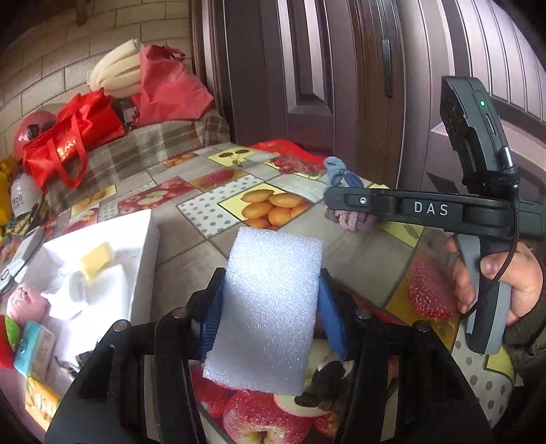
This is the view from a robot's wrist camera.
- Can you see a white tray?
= yes
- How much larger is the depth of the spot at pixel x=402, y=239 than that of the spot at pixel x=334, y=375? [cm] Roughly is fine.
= 12
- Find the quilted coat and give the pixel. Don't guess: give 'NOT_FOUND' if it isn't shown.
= NOT_FOUND
